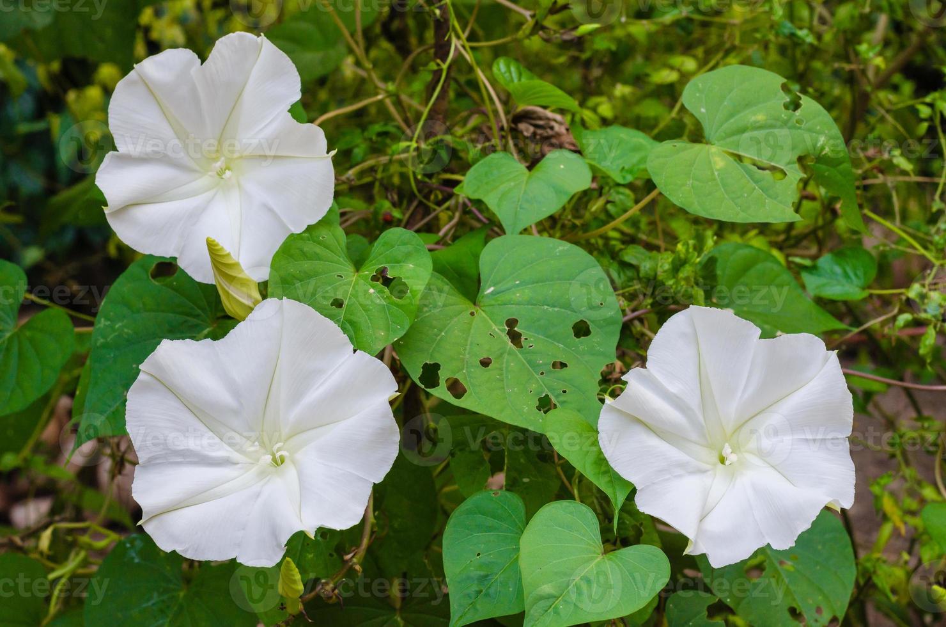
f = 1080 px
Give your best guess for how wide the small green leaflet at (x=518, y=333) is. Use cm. ~9.3 centimeters
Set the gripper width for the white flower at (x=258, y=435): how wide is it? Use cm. ~10.8 centimeters
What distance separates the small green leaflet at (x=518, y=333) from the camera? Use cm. ~46.5 centimeters
